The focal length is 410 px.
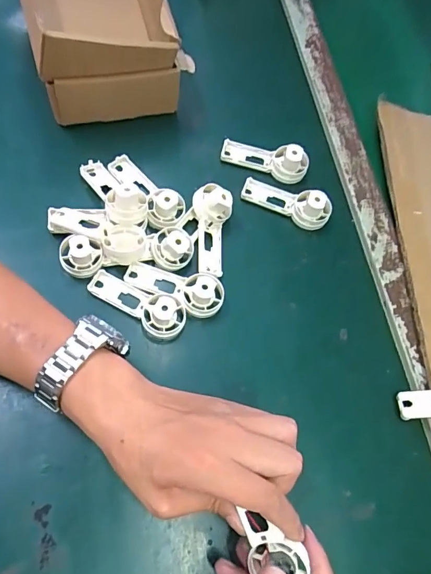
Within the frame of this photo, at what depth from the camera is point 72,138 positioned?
0.451 meters

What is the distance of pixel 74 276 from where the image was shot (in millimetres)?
379

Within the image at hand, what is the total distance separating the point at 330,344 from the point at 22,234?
31.7 centimetres

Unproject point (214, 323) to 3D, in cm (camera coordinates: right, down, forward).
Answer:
(-0.1, 3.6, 39.5)

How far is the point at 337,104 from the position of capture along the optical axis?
556mm

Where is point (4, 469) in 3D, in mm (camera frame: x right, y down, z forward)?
(-166, 143, 301)

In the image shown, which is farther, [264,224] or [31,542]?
[264,224]

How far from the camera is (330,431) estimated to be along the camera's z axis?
14.25 inches

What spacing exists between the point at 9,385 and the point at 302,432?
25.6cm

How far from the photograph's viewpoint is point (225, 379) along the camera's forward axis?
37.3 cm

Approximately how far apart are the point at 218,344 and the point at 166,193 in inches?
6.10

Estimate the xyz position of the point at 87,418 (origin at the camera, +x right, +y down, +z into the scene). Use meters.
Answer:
(-0.090, 0.093, 0.278)

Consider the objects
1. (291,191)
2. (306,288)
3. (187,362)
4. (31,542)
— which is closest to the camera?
(31,542)

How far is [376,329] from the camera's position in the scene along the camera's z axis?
415 millimetres

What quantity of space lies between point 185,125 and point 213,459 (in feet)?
1.230

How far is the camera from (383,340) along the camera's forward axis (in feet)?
1.340

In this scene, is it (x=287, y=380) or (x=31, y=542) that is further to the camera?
(x=287, y=380)

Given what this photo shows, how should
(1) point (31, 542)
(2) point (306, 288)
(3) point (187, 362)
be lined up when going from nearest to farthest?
(1) point (31, 542) → (3) point (187, 362) → (2) point (306, 288)

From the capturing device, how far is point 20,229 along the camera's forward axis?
1.312 feet

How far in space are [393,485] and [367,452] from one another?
0.033 m

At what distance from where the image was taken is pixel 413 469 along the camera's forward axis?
354mm

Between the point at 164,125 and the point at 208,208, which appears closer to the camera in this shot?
the point at 208,208

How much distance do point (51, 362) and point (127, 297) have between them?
11.4 centimetres
